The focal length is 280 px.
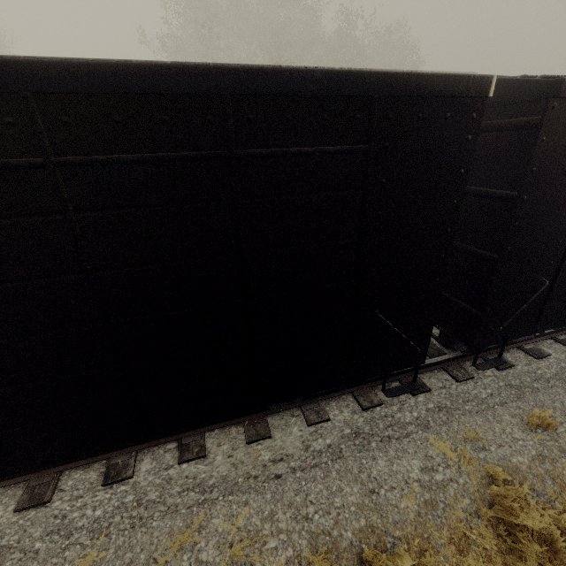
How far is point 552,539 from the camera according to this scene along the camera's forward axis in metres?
3.72

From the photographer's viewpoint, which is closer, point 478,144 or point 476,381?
point 478,144

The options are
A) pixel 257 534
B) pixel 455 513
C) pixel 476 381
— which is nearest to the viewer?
pixel 257 534

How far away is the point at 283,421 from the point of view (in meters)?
4.87

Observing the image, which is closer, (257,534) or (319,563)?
(319,563)

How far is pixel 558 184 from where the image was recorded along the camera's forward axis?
12.1 feet

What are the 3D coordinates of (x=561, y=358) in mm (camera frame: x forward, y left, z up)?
(6027, -5924, -1610)

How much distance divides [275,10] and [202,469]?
80.6ft

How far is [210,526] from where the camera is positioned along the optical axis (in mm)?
3672

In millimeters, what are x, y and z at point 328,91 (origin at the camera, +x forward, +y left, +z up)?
(2395, -385, 1620)

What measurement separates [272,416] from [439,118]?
4.85 m

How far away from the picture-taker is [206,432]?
4730 mm

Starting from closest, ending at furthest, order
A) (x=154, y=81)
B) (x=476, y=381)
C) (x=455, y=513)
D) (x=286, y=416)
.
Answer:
(x=154, y=81)
(x=455, y=513)
(x=286, y=416)
(x=476, y=381)

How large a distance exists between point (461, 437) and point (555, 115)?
4680mm

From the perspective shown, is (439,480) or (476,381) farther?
(476,381)

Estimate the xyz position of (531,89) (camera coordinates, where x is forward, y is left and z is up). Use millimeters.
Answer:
(3268, -2874, 2231)

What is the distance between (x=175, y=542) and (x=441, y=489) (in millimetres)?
3630

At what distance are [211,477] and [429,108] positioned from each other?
533 centimetres

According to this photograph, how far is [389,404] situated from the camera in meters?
5.11

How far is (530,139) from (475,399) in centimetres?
432

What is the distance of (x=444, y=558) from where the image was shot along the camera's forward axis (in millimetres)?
3557

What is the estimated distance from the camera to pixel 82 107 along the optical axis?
2018mm

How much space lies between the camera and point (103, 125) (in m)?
2.09
